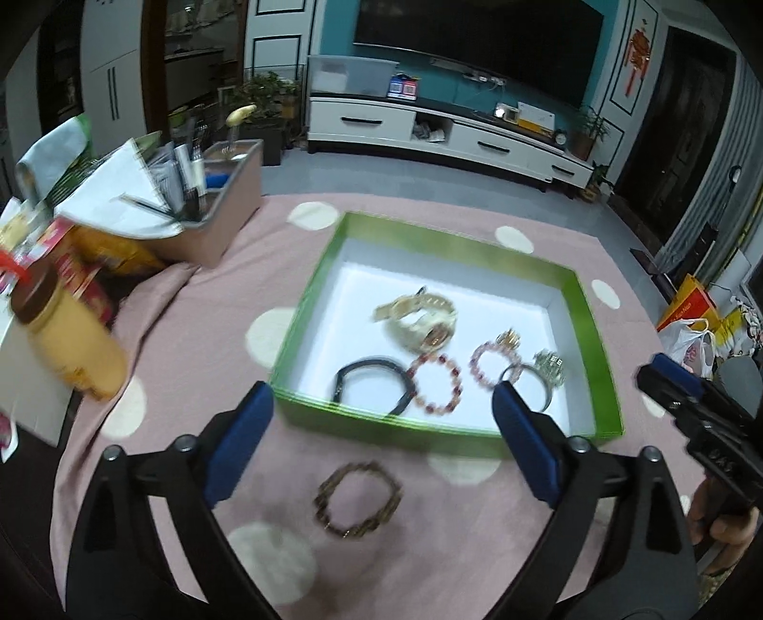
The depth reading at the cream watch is 26 cm.
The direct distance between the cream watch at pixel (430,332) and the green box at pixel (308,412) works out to 13 cm.
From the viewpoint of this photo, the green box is 17 cm away.
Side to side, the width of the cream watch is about 6 cm.
